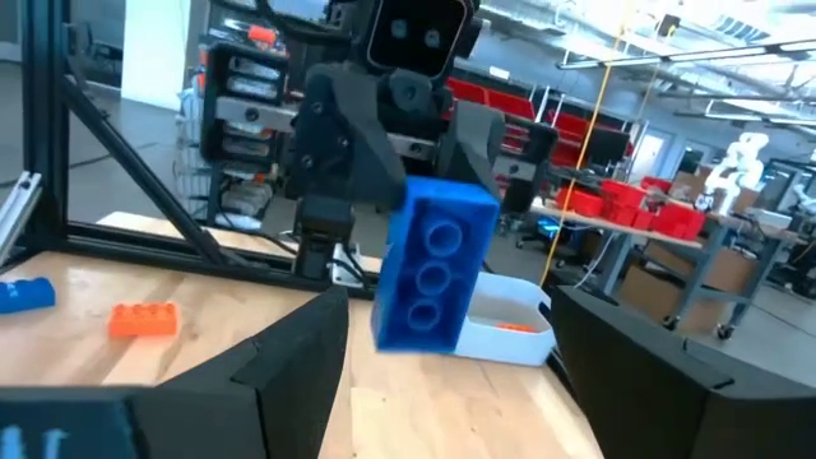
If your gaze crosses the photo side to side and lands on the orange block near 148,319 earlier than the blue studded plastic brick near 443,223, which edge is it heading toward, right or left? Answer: right
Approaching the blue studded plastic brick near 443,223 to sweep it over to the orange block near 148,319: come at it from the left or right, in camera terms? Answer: right
